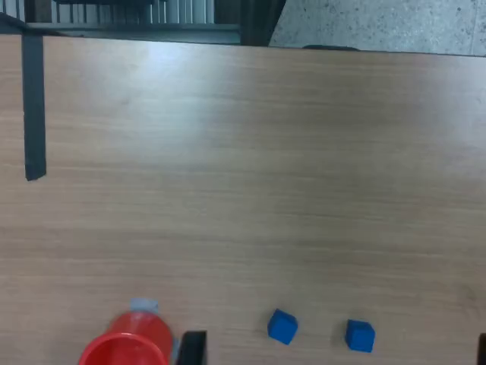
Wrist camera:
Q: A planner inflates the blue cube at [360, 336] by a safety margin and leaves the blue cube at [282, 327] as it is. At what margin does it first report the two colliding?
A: 6.1 cm
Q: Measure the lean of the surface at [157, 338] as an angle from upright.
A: 7 deg
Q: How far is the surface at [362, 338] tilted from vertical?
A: 90 deg
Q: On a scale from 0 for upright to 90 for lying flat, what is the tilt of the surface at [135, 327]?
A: 7 deg
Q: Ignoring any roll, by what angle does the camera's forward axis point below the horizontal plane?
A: 82 deg
